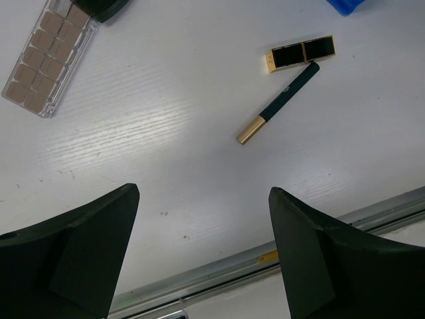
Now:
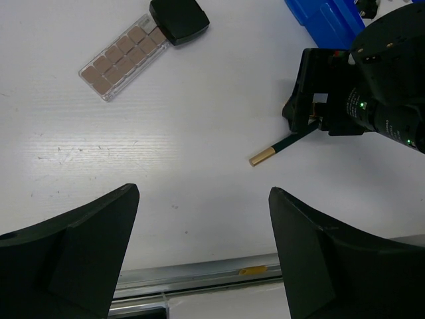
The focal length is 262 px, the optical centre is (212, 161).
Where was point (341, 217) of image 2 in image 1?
[364, 174]
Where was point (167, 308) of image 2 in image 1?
[186, 316]
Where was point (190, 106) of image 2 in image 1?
[148, 94]
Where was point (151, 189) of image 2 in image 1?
hidden
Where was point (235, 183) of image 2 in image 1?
[226, 169]
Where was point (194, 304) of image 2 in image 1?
[213, 306]
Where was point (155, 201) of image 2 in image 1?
[141, 213]
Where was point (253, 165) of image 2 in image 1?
[242, 143]
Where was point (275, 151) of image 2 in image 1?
[265, 119]
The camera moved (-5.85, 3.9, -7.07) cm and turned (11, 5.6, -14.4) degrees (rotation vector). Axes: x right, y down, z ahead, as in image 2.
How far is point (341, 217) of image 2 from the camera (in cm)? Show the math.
Match in image 1: (364, 174)
Lens distortion: small
Without the rotation = (364, 174) rotated by (-11, -5.6, 14.4) degrees = (323, 258)
Shift in y = 258 - 217 = 41 px
Pixels from centre = 258 - 161 = 97 px
Depth = (focal length * move down - pixels from centre * move ahead) / shift = (262 * 3.9 - 97 * (-7.07)) / 41 = (1021.8 - (-685.79)) / 41 = 1707.59 / 41 = 41.6 cm
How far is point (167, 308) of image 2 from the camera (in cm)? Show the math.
Match in image 1: (186, 316)
Lens distortion: small
Without the rotation = (186, 316) rotated by (-11, -5.6, 14.4) degrees = (102, 381)
Shift in y = 381 - 308 = 73 px
Pixels from centre = 381 - 161 = 220 px
Depth = (focal length * move down - pixels from centre * move ahead) / shift = (262 * 3.9 - 220 * (-7.07)) / 73 = (1021.8 - (-1555.4)) / 73 = 2577.2 / 73 = 35.3 cm
